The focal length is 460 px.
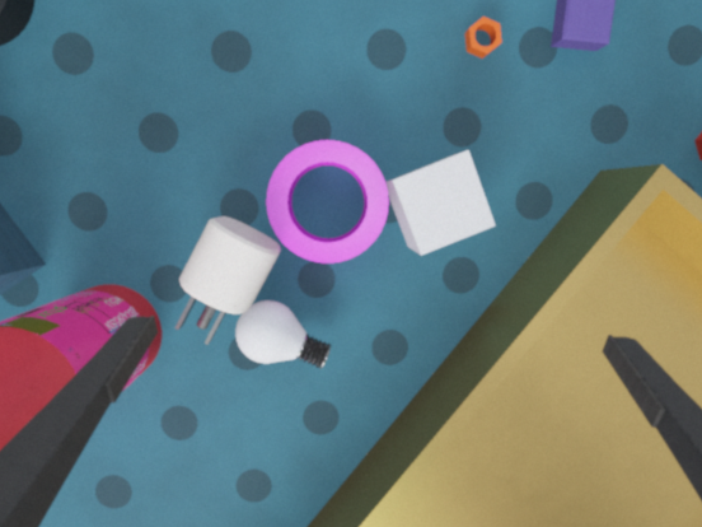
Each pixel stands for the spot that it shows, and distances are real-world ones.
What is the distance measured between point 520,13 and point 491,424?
183mm

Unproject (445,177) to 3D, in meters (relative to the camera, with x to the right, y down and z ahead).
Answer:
(0.035, -0.032, 0.173)

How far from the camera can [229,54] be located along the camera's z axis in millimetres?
192

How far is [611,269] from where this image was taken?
8.24 inches

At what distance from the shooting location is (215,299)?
168 millimetres

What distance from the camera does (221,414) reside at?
214 millimetres

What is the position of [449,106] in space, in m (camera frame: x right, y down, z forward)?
(0.043, -0.068, 0.199)

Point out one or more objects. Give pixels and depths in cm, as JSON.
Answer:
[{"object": "bottle", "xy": [22, 372], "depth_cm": 12.4}, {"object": "plug", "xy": [227, 270], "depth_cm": 16.6}, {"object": "block", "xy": [440, 204], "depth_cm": 17.4}, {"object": "nut", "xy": [490, 29], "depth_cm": 19.2}, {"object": "bulb", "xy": [277, 336], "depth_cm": 18.5}]

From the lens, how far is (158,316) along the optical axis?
0.678ft

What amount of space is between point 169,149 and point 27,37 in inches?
2.83

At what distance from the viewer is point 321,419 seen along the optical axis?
0.22 m

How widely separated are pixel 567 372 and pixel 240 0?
21.8 centimetres

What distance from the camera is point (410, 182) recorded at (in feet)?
0.57

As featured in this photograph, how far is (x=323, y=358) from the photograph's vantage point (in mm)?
195
